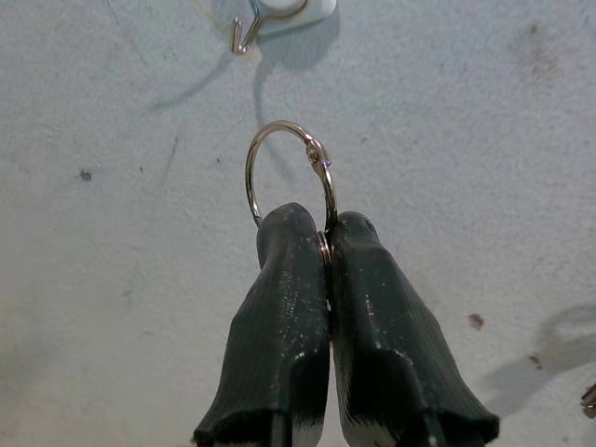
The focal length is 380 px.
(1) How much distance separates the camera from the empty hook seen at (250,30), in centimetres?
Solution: 16.9 centimetres
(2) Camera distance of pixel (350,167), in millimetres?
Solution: 177 millimetres
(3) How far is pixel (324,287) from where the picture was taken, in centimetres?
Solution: 7.2 centimetres
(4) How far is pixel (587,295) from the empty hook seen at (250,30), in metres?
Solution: 0.188 metres
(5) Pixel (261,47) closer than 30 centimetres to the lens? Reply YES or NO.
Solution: YES
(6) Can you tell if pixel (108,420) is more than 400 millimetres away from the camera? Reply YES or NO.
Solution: NO
